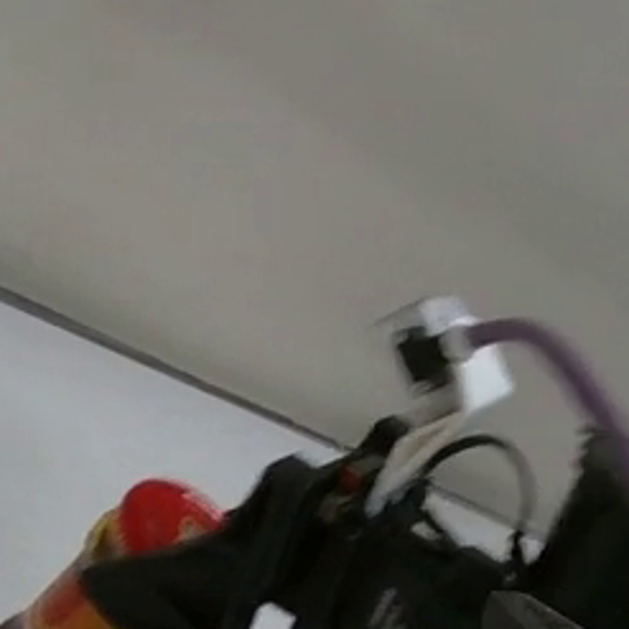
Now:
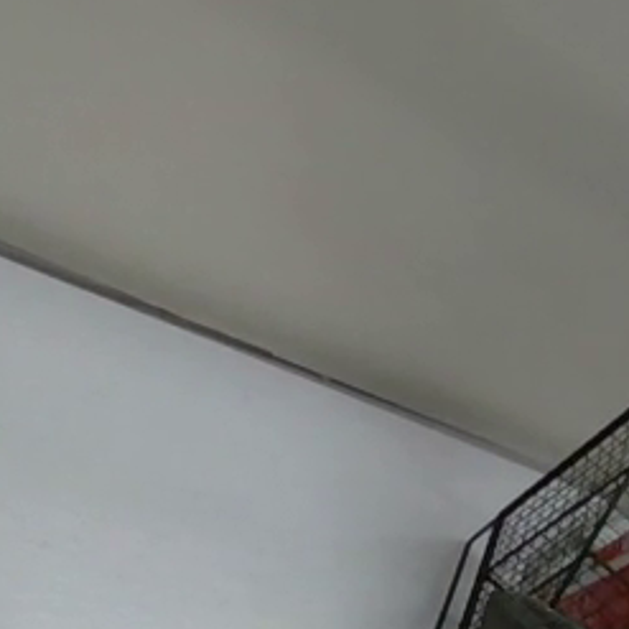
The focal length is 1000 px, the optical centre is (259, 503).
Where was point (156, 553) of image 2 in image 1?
hidden
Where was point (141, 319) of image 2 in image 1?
[167, 382]
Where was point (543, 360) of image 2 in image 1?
[553, 436]
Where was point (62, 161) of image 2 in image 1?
[99, 230]
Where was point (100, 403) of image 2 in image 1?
[125, 460]
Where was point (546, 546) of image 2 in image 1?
hidden
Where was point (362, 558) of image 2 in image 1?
hidden
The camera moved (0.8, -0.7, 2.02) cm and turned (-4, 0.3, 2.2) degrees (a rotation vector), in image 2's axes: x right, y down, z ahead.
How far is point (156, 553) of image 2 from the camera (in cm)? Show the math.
Match in image 1: hidden, so can't triangulate
Estimated depth ≈ 61.1 cm
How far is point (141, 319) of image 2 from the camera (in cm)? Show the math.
Match in image 1: (167, 382)
Lens distortion: small
With the camera's turn undone = (167, 382) rotated by (4, -0.3, -2.2) degrees = (155, 314)
Parallax in x = 155 − 141 = 14 px
Pixels from centre = 155 − 259 = -104 px
Depth = (focal length × move right − pixels from centre × move ahead) ÷ parallax = (1000 × 0.8 − (-104) × 2.02) ÷ 14 = (800 − (-210.08)) ÷ 14 = 1010.08 ÷ 14 = 72.1 cm
